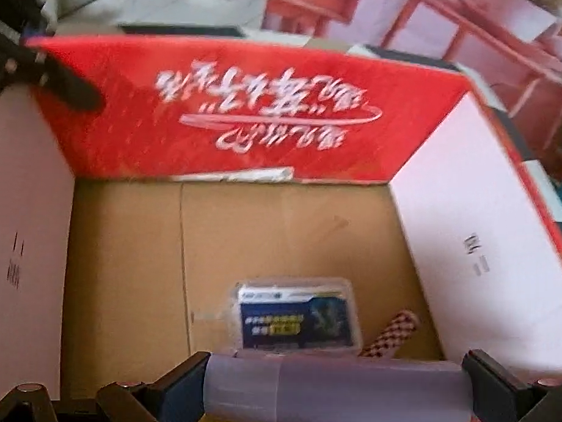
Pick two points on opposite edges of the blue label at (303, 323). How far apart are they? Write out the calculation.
True size: about 6.5 cm
Endpoints: (242, 326), (350, 321)
Size in the image = sqrt((350 - 242)^2 + (326 - 321)^2) = 108 px
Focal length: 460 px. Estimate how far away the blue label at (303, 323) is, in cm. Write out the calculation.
Depth = focal length * true size / size in the image = 460 * 6.5 / 108 = 27.7 cm
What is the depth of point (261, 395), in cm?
12.3
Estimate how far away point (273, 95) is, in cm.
28.2
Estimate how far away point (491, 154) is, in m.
0.28
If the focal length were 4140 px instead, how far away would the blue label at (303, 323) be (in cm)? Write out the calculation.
Depth = focal length * true size / size in the image = 4140 * 6.5 / 108 = 249.2 cm
